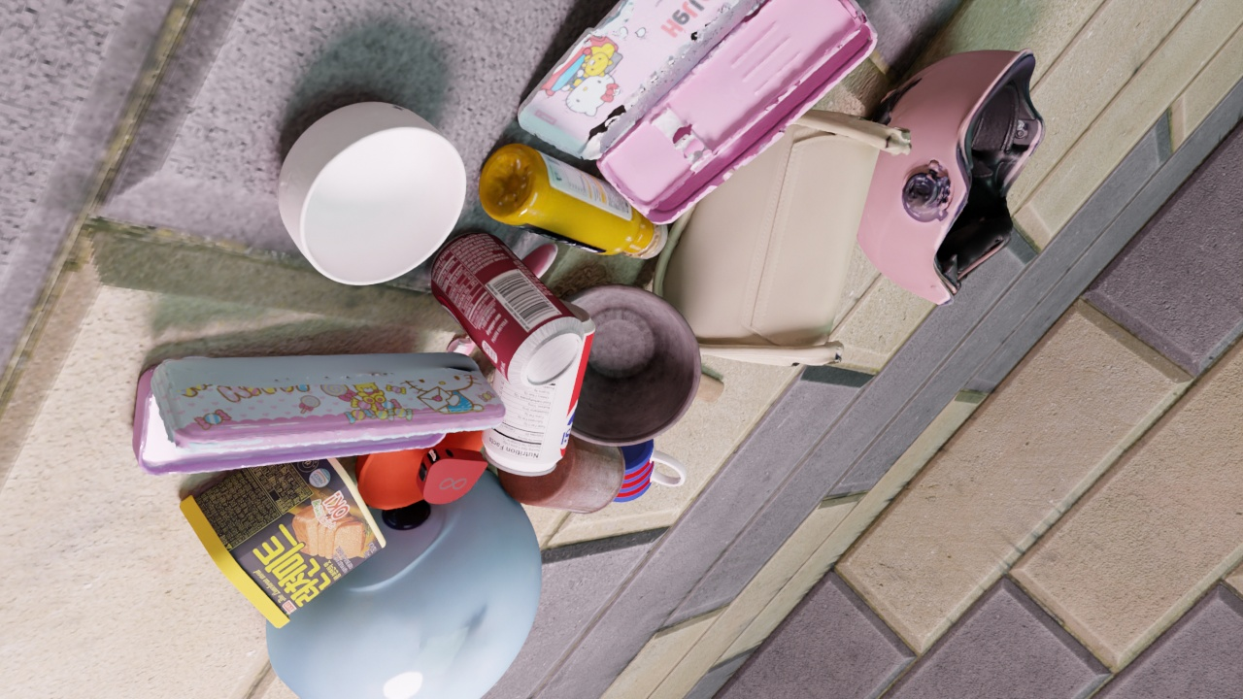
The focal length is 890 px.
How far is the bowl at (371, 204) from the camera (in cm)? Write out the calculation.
Opposite edges: (277, 191), (467, 191)
Physical size across the view ≈ 10.8 cm
Apparent size = 467 - 277 = 190 px
Depth = focal length × physical size / apparent size = 890 × 10.8 / 190 = 50.6 cm
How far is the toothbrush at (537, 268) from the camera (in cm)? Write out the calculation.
Opposite edges: (555, 243), (455, 352)
Physical size across the view ≈ 11.2 cm
Apparent size = √((555 - 455)² + (352 - 243)²) = 148 px
Depth = focal length × physical size / apparent size = 890 × 11.2 / 148 = 67.4 cm
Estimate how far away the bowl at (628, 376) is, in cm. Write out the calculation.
Opposite edges: (628, 285), (628, 445)
Physical size across the view ≈ 14.0 cm
Apparent size = 445 - 285 = 160 px
Depth = focal length × physical size / apparent size = 890 × 14.0 / 160 = 77.9 cm
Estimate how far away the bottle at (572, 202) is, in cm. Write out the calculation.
Opposite edges: (481, 172), (666, 235)
Physical size across the view ≈ 14.5 cm
Apparent size = √((666 - 481)² + (235 - 172)²) = 195 px
Depth = focal length × physical size / apparent size = 890 × 14.5 / 195 = 66.2 cm
